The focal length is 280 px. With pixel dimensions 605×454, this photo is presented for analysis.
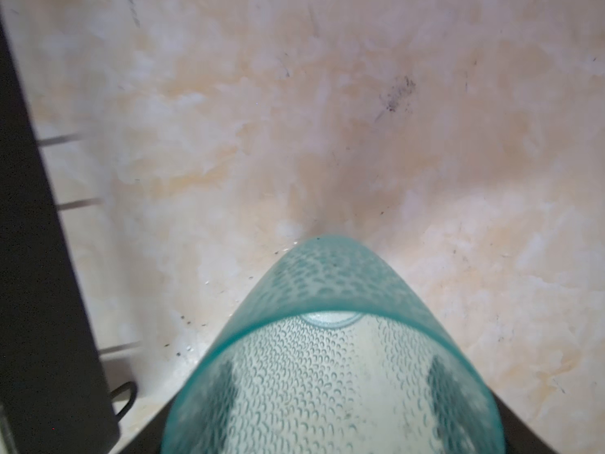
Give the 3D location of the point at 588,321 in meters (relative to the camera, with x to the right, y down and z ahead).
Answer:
(0.188, 0.059, 0.162)

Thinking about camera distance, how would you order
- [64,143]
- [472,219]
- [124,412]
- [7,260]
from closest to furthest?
[7,260], [472,219], [64,143], [124,412]

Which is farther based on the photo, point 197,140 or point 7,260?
point 197,140

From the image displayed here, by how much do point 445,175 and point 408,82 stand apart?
0.055m

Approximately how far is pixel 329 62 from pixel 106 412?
0.231 meters

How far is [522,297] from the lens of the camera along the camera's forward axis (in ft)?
0.539

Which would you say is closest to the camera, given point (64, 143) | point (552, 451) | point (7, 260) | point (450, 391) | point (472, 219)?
point (552, 451)

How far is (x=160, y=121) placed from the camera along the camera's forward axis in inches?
6.81

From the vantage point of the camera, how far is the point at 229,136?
0.557 feet

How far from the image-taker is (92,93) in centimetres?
17.5

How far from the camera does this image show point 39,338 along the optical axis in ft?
0.476

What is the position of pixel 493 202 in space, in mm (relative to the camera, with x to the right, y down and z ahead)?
(118, -14, 157)

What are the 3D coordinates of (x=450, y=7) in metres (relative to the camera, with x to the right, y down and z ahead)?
(0.083, -0.115, 0.143)

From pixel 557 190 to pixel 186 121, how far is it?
0.748 ft

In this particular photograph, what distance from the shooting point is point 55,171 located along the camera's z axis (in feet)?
0.608

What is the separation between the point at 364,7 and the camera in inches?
5.85

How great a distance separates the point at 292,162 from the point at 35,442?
0.565ft

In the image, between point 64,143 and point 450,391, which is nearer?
point 450,391

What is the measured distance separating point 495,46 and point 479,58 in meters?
0.010

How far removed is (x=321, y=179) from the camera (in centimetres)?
16.7

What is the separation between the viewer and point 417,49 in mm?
149

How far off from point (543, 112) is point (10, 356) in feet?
0.947

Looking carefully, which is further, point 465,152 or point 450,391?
point 465,152
